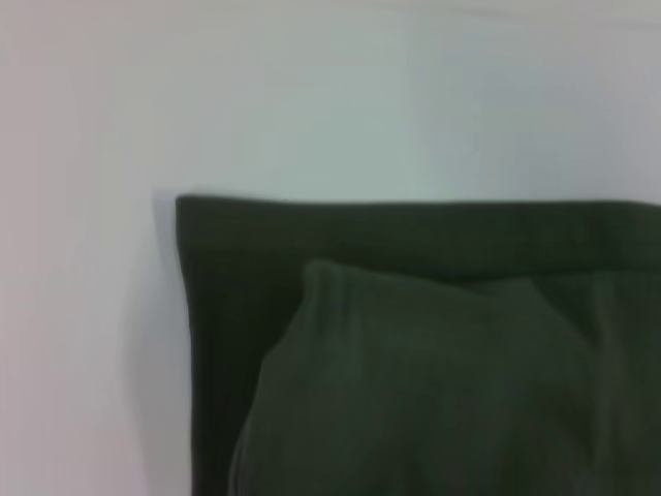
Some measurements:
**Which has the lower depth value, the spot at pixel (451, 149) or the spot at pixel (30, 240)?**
The spot at pixel (30, 240).

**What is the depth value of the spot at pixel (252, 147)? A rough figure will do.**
About 10in.

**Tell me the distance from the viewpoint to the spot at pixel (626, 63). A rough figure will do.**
About 13in.

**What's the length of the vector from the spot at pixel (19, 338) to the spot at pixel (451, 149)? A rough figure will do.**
About 7in.

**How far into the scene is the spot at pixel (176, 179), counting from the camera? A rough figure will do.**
About 10in.

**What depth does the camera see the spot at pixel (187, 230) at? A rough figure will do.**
About 9in.

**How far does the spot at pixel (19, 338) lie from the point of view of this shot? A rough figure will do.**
About 8in.

